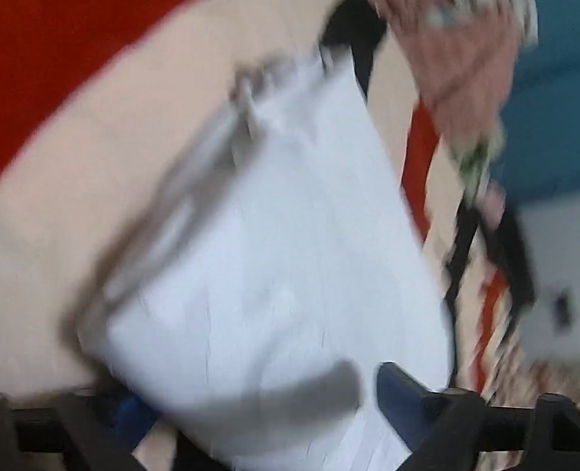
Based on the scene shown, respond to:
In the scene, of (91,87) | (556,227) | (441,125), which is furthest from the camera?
(556,227)

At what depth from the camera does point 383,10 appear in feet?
3.688

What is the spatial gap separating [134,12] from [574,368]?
1.802 meters

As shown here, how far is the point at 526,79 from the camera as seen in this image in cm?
163.6

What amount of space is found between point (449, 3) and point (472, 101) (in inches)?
12.01

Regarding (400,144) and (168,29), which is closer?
(168,29)

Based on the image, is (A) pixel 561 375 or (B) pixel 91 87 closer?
(B) pixel 91 87

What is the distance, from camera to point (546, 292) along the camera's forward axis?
1.783 m

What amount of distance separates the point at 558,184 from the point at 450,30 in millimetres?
1363

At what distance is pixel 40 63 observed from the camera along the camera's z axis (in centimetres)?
13.1

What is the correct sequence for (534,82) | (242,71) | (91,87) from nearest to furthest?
(91,87) → (242,71) → (534,82)

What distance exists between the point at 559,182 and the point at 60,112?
2388mm

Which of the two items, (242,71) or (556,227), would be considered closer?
(242,71)

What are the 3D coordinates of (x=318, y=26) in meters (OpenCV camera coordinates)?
(0.030, -0.211, 0.405)

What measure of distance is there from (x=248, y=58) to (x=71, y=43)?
0.133 m

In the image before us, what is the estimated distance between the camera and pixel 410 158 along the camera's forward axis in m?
0.584

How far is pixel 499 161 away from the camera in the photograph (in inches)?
78.14

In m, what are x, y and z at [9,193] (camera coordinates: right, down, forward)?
(-0.086, -0.014, 0.115)

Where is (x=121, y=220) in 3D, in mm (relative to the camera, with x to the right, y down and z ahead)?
(-61, -6, 152)

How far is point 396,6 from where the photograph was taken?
1.113m

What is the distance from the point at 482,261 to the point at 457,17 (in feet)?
2.360

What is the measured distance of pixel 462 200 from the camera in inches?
30.72

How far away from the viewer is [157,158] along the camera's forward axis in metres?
0.174
